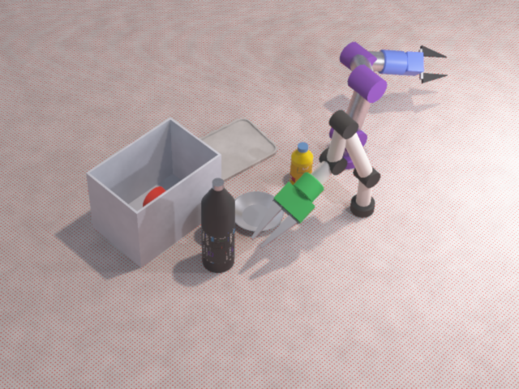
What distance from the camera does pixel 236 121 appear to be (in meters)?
3.46

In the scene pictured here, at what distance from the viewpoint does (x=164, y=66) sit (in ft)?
11.91

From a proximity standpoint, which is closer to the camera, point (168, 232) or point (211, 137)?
point (168, 232)

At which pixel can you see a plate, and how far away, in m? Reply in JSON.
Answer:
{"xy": [255, 210], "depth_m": 3.226}

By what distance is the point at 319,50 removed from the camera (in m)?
3.70

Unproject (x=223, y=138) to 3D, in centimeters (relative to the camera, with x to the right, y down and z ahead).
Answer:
(-10.7, -16.5, 341.4)

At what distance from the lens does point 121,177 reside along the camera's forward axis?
313.1 cm

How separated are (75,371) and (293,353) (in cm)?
54.7

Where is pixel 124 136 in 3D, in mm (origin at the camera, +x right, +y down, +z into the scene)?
(-401, -172, 3414)

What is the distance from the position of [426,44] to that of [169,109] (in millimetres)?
877

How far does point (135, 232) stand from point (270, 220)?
351mm

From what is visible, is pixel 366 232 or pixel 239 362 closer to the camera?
pixel 239 362

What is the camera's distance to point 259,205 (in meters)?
3.24

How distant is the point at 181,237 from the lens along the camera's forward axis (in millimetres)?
3150

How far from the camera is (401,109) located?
352.4cm

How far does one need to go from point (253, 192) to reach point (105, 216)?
43.6 centimetres

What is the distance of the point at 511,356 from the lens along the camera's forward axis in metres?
2.92

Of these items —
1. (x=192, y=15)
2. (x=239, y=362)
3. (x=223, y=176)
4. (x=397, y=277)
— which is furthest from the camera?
(x=192, y=15)
